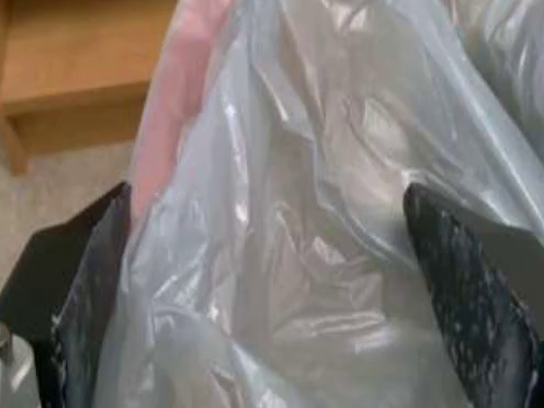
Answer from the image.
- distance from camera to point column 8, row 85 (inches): 16.9
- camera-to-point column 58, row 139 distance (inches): 18.6
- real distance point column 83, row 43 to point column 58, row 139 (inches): 2.8
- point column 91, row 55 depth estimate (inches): 17.7
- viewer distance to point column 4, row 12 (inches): 17.7
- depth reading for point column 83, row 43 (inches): 18.0
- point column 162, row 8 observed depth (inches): 18.9
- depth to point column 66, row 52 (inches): 17.8
